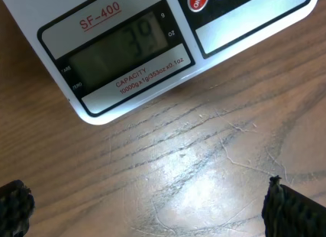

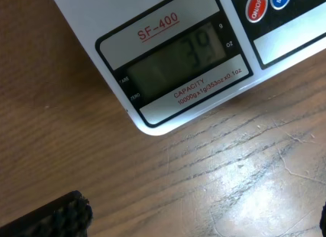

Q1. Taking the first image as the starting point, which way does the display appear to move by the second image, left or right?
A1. right

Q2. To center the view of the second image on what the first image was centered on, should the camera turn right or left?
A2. right

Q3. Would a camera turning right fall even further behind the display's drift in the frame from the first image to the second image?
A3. no

